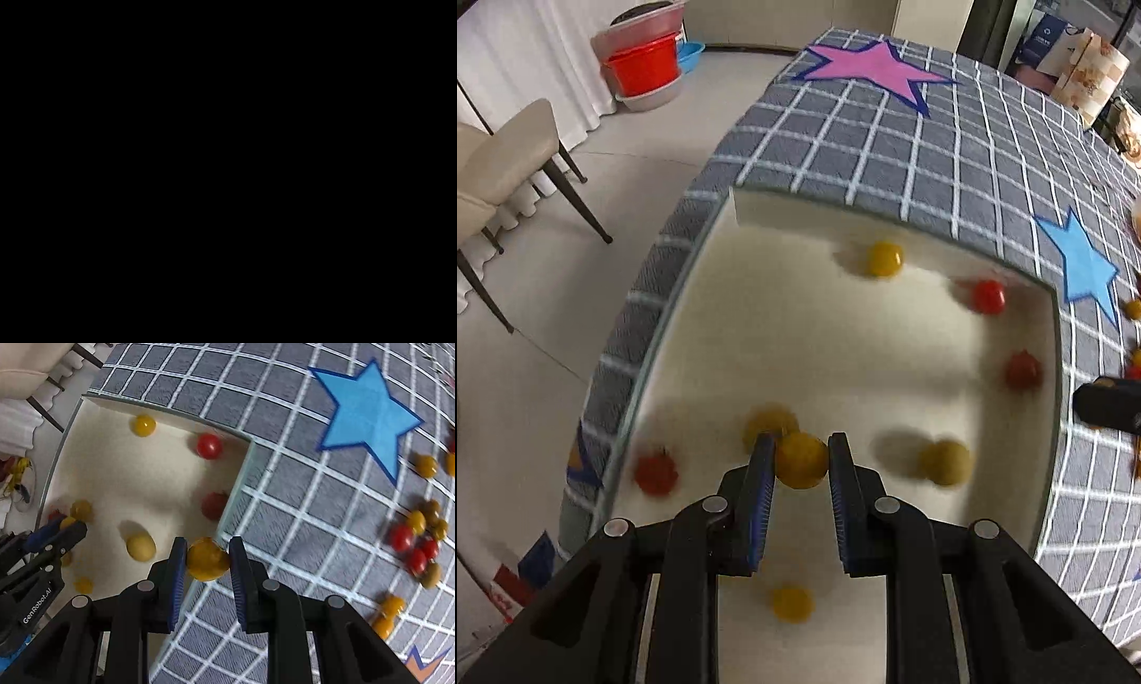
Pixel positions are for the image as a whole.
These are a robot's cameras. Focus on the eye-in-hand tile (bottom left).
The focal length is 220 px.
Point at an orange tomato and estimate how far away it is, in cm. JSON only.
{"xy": [206, 559], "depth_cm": 10.4}
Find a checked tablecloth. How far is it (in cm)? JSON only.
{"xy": [283, 395], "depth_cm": 17.8}
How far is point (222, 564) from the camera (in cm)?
10.6
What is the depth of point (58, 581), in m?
0.11
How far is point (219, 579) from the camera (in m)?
0.18
